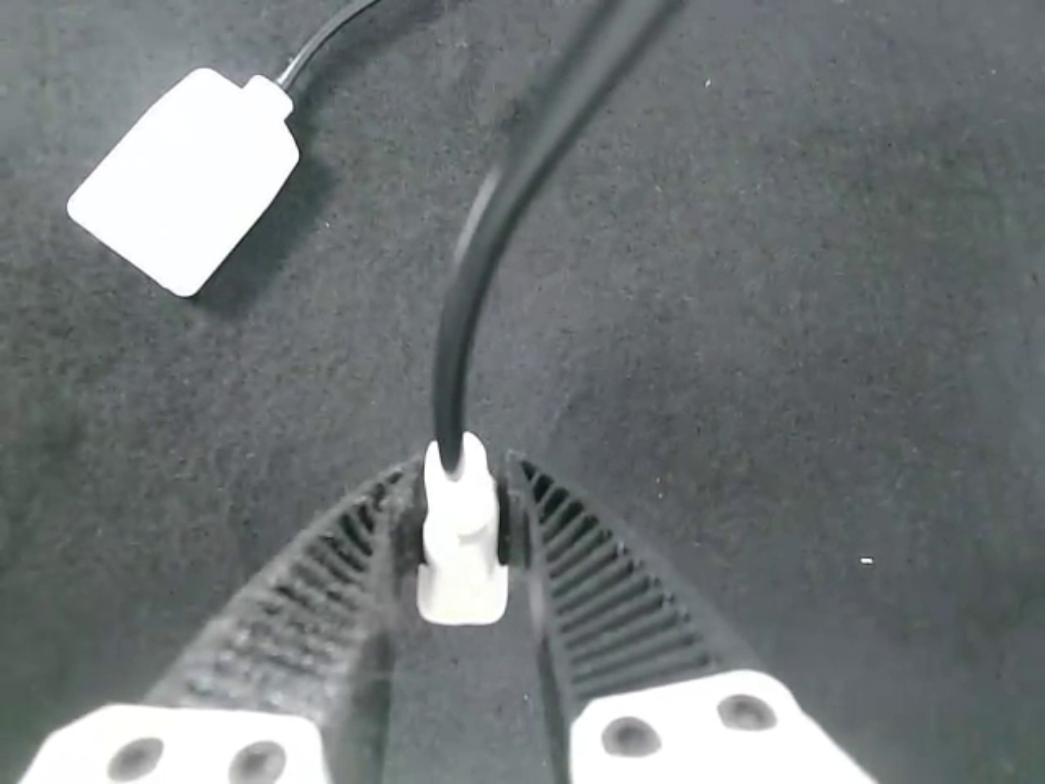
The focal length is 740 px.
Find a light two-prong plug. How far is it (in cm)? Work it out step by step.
Pixel: (454, 557)
Opposite edges: (423, 528), (497, 528)
Size in pixels = 497 − 423 = 74 px
Physical size ≈ 1.2 cm
Distance = focal length × physical size ÷ size in pixels = 740 × 1.2 ÷ 74 = 12.0 cm
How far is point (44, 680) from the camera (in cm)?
17.2
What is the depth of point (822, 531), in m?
0.178
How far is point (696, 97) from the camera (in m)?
0.195
